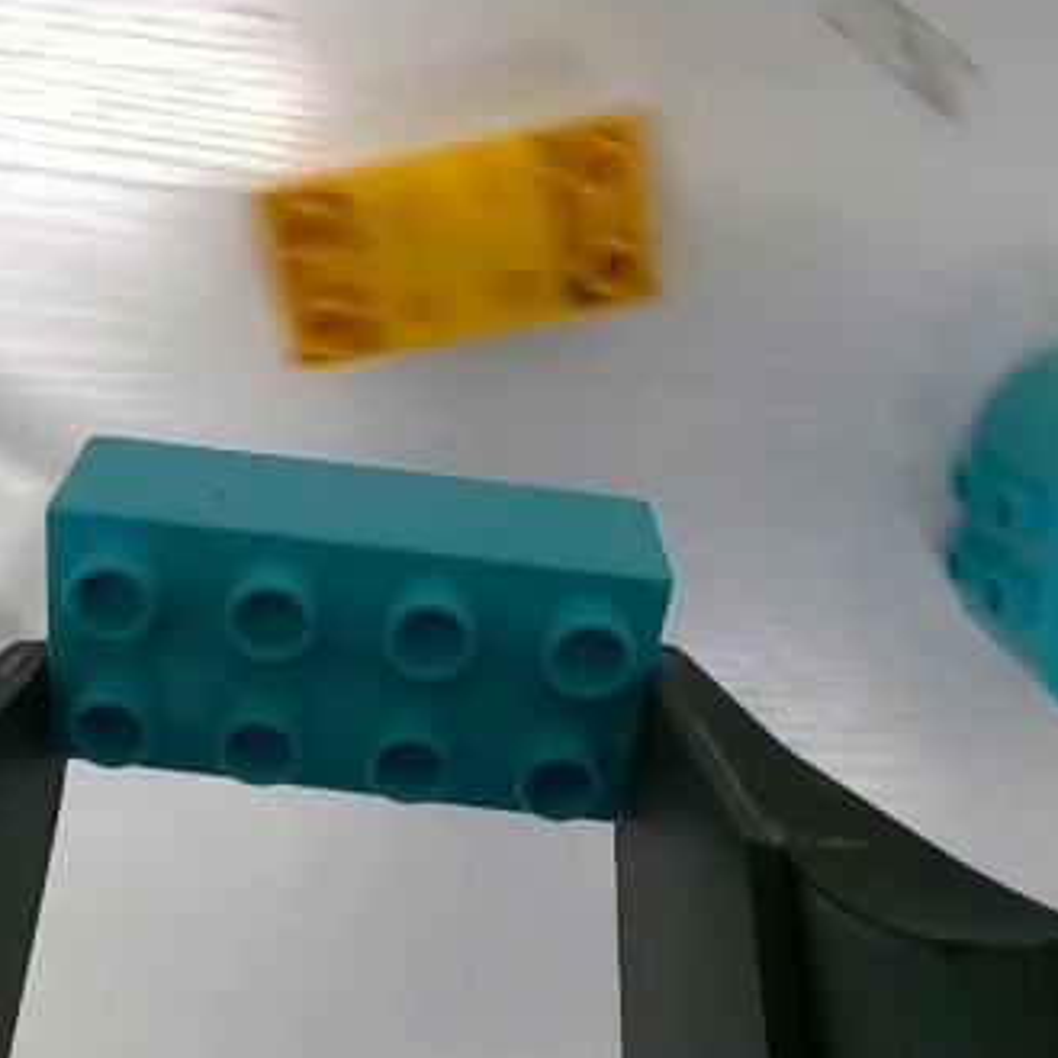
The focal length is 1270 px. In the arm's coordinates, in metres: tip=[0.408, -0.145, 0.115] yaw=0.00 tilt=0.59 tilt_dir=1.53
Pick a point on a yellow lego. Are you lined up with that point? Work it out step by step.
Yellow lego: pixel (522, 229)
Going straight down, the gripper lands at: (302, 680)
Offset right in the picture ≈ 0.034 m
Offset up in the picture ≈ 0.048 m
Picture right, in the arm's axes = (cos(yaw), sin(yaw)) = (cos(0.00), sin(0.00)) = (1.000, 0.000)
Picture up, in the arm's axes = (-sin(yaw), cos(yaw)) = (0.000, 1.000)
Move = offset right · picture right + offset up · picture up = 0.034 · (1.000, 0.000) + 0.048 · (0.000, 1.000) = (0.034, 0.048) m
Target = tip + move = (0.408, -0.145) + (0.034, 0.048) = (0.442, -0.097) m
Length of the move = √(0.034² + 0.048²) = 0.059 m
Lined up (within 0.02 m)? 0.059 ≥ 0.02, so no
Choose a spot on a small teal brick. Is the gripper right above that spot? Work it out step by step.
Small teal brick: pixel (265, 622)
Going straight down, the gripper lands at: (302, 680)
Offset right in the picture ≈ -0.004 m
Offset up in the picture ≈ 0.015 m
Picture right, in the arm's axes = (cos(yaw), sin(yaw)) = (cos(0.00), sin(0.00)) = (1.000, 0.000)
Picture up, in the arm's axes = (-sin(yaw), cos(yaw)) = (0.000, 1.000)
Move = offset right · picture right + offset up · picture up = -0.004 · (1.000, 0.000) + 0.015 · (0.000, 1.000) = (-0.004, 0.015) m
Target = tip + move = (0.408, -0.145) + (-0.004, 0.015) = (0.404, -0.130) m
Length of the move = √((-0.004)² + 0.015²) = 0.016 m
Lined up (within 0.02 m)? 0.016 < 0.02, so yes
